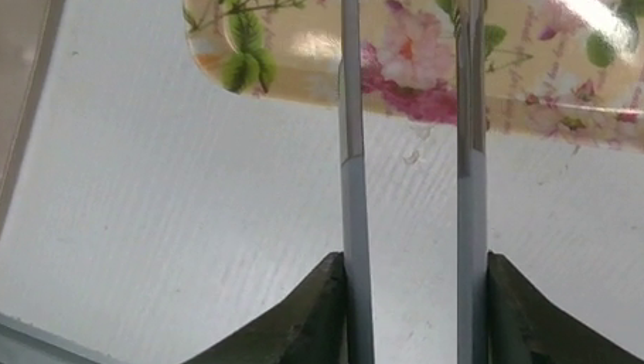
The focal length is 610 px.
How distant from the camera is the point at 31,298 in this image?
35.0cm

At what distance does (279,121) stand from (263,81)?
2.4cm

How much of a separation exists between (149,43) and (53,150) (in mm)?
75

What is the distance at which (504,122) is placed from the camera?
0.787ft

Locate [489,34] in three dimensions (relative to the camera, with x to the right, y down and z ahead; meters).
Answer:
(0.067, -0.059, 0.237)

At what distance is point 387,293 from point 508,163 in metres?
0.093

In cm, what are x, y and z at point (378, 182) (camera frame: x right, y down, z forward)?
(2.7, 0.0, 27.9)

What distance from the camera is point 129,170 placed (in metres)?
0.302

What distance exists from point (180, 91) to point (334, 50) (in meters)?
0.072

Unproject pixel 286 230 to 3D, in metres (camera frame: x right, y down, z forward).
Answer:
(-0.016, 0.023, 0.300)

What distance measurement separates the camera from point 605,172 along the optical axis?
0.255m

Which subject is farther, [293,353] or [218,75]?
[218,75]

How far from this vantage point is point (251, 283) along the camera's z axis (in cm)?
31.9

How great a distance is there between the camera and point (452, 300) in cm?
30.1

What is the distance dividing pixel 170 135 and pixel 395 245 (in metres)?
0.114

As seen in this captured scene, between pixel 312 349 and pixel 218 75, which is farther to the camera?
pixel 218 75

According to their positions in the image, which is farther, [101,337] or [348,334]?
[101,337]

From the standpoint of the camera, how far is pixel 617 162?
0.252 metres

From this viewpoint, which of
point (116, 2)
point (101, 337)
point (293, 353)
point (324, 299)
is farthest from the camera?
point (101, 337)

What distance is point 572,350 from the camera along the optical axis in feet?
0.265

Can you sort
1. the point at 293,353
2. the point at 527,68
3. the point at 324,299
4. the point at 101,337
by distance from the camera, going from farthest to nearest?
the point at 101,337
the point at 527,68
the point at 324,299
the point at 293,353

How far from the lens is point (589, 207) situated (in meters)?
0.264

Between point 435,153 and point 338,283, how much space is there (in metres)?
0.158
